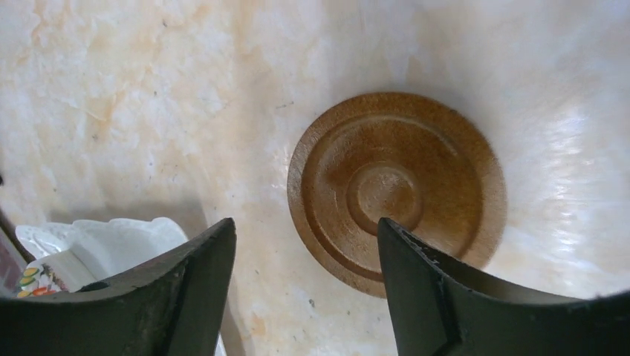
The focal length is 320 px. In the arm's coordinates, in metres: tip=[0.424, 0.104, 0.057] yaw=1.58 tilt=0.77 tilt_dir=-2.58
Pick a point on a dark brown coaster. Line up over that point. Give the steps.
Dark brown coaster: pixel (394, 159)
Spot straight below the gripper: (336, 203)
Error right in the image ≈ 0.030 m
Error up in the image ≈ 0.028 m
Image right, in the arm's axes = (cos(yaw), sin(yaw)) = (cos(1.58), sin(1.58)) = (-0.009, 1.000)
Image up, in the arm's axes = (-sin(yaw), cos(yaw)) = (-1.000, -0.009)
Move = error right × image right + error up × image up = 0.030 × (-0.009, 1.000) + 0.028 × (-1.000, -0.009) = (-0.028, 0.030) m
Target = tip + move = (0.424, 0.104) + (-0.028, 0.030) = (0.396, 0.134) m
Length of the move = √((-0.028)² + 0.030²) = 0.041 m
Lined up before the move (within 0.02 m)? 0.041 ≥ 0.02, so no
